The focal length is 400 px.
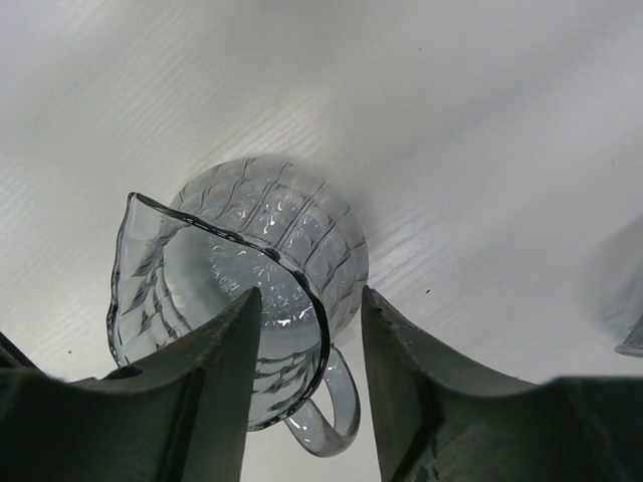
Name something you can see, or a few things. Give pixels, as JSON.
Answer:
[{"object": "looped handle", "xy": [337, 407]}, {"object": "glass dripper", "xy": [251, 232]}]

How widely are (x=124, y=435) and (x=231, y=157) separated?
174mm

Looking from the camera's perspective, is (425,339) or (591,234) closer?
(425,339)

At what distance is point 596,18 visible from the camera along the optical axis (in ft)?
0.589

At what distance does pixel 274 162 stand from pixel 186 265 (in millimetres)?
72

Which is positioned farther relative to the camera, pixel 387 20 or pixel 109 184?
pixel 109 184

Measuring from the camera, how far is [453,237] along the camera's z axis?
8.35 inches

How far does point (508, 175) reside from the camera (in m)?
0.201

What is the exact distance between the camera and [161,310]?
0.570ft

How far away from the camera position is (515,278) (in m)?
0.216

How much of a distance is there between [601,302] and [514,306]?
0.155 ft

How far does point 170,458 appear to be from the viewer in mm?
61

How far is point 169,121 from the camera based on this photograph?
8.00 inches

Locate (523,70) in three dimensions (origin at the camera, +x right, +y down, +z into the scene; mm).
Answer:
(97, -83, 187)

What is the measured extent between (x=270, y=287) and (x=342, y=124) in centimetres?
9.5

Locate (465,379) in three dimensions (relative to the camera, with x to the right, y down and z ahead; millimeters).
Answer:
(26, 24, 71)

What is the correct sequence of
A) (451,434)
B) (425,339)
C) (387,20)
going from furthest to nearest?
(387,20), (425,339), (451,434)

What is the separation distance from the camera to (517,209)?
20.6 centimetres
